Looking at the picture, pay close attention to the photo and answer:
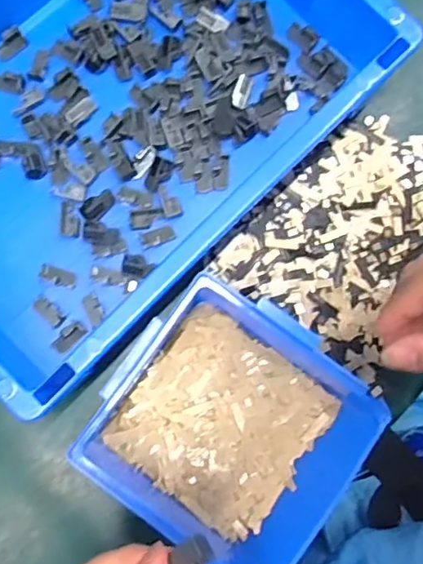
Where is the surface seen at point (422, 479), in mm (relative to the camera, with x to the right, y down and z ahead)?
(148, 138, 401)

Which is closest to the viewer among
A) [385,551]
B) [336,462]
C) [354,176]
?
[385,551]

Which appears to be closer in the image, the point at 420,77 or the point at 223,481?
the point at 223,481

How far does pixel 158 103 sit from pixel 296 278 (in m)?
0.141

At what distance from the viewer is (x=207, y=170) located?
0.357 metres

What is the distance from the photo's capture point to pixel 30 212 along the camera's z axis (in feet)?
1.148

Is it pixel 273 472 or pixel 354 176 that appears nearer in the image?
pixel 273 472

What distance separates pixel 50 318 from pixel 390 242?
221 mm

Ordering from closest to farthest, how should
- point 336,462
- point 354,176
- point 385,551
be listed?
point 385,551 < point 336,462 < point 354,176

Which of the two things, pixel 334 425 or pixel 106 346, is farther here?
pixel 334 425

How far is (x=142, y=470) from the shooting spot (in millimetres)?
334

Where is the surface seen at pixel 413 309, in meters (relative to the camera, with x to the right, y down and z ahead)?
(0.096, 0.013, 0.271)

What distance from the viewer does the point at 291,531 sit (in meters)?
0.322

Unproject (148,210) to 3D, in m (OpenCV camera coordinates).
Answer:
(-0.039, -0.045, 0.351)

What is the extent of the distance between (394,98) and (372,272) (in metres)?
0.123

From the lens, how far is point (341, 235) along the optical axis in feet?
1.209

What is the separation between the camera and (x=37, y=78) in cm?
35.9

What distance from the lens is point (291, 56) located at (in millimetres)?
375

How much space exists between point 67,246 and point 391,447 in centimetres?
27.1

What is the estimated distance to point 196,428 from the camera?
340 mm

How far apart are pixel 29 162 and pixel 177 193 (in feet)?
0.303

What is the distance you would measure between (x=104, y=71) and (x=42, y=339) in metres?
0.174

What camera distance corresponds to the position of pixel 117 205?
1.148ft
